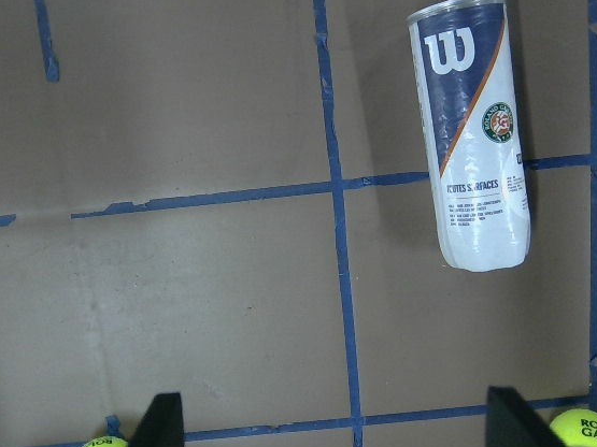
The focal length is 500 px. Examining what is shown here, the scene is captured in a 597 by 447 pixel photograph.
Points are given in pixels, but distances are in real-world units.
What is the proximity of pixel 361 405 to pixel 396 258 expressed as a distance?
0.15 metres

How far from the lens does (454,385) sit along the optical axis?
0.49 m

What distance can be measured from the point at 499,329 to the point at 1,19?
539 millimetres

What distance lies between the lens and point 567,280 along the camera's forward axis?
474mm

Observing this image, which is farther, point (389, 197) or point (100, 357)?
point (100, 357)

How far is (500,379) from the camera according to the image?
493mm

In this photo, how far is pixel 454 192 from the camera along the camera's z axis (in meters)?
0.40

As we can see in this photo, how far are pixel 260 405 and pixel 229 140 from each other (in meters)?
0.26

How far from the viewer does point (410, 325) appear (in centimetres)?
48.3

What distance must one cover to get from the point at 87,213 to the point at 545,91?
0.43 m

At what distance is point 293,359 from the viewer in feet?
1.61

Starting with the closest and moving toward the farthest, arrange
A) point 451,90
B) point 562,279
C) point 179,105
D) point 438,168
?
point 451,90
point 438,168
point 179,105
point 562,279

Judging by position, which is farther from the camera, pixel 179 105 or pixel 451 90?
pixel 179 105

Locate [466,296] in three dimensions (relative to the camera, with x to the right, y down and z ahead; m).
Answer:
(0.161, 0.070, 0.478)

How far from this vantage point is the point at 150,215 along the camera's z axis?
464mm

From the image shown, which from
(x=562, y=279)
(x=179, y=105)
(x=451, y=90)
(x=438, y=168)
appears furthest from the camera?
(x=562, y=279)

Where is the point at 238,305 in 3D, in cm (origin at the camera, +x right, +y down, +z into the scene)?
(-5.8, 7.9, 47.9)

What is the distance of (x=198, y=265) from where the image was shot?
473 millimetres

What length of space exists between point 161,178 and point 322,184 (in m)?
0.15

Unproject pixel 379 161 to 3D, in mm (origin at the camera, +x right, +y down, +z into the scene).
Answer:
(74, -57, 455)

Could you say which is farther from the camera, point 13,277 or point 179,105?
point 13,277

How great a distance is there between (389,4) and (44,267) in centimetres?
39.9

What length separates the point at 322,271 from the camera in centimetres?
47.3
